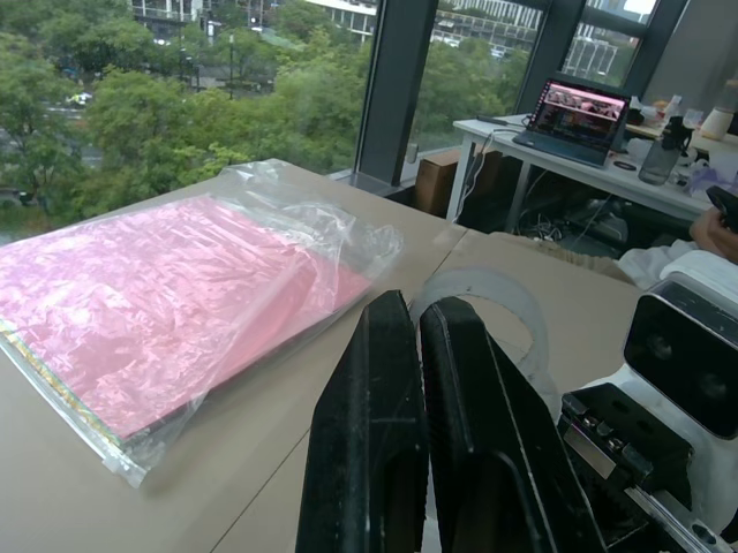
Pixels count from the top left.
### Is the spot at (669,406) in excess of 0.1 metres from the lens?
yep

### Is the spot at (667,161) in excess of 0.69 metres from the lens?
yep

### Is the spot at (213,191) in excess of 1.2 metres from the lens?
nope

